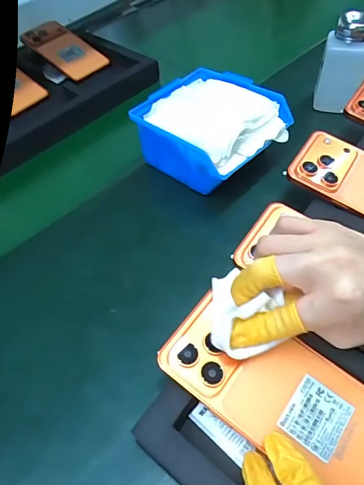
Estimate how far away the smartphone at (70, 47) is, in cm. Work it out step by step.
Edges: (34, 28), (94, 72)
Physical span across the view: about 12.3 cm
Span in the image = sqrt((94 - 34)^2 + (72 - 28)^2) = 74 px
Focal length: about 380 px
Depth = focal length * physical span / span in the image = 380 * 12.3 / 74 = 63.2 cm
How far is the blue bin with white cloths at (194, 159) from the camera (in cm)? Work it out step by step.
Edges: (148, 164), (252, 81)
Physical span across the view: about 14.9 cm
Span in the image = sqrt((252 - 148)^2 + (164 - 81)^2) = 133 px
Depth = focal length * physical span / span in the image = 380 * 14.9 / 133 = 42.6 cm
